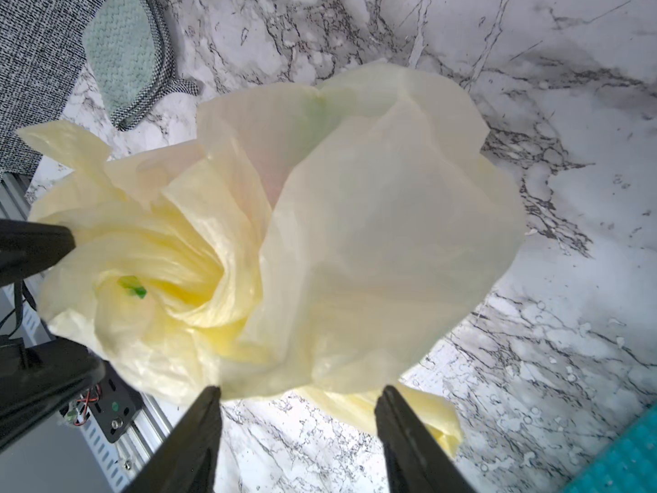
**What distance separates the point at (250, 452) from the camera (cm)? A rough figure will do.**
Maybe 30 cm.

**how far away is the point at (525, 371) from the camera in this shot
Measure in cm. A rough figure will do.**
The camera is 24 cm from the point at (525, 371).

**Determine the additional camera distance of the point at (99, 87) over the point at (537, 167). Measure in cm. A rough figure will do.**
By about 11 cm.

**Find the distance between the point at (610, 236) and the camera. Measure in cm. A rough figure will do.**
23 cm.

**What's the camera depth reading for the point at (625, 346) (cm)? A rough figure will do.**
Somewhere near 22 cm.

